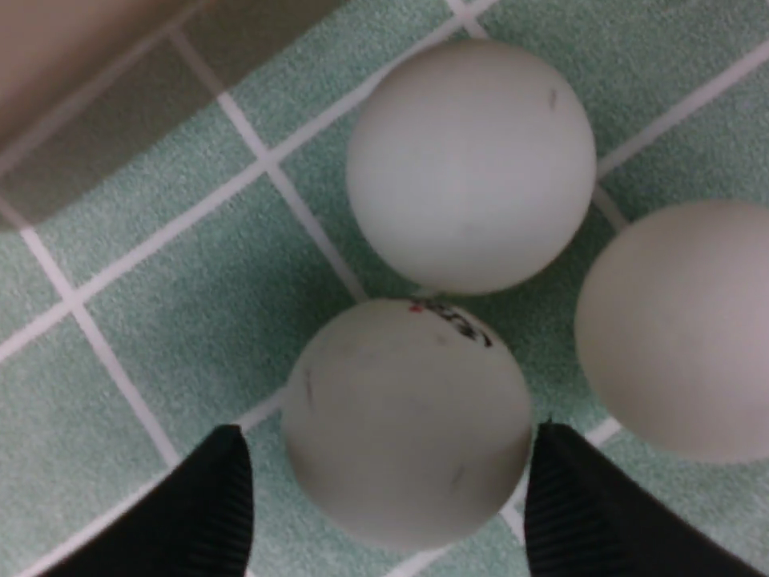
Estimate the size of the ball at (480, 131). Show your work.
True span ≈ 4.2 cm
Edges: (437, 289), (504, 44)
Span in the image = √((504 − 437)² + (289 − 44)²) = 254 px
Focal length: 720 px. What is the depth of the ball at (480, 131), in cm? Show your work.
Depth = focal length × true span ÷ span in the image = 720 × 4.2 ÷ 254 = 11.9 cm
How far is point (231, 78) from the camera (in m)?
0.15
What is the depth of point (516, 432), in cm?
11.0
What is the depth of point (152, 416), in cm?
14.4
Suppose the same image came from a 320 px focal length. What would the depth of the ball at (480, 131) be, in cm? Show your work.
Depth = focal length × true span ÷ span in the image = 320 × 4.2 ÷ 254 = 5.3 cm
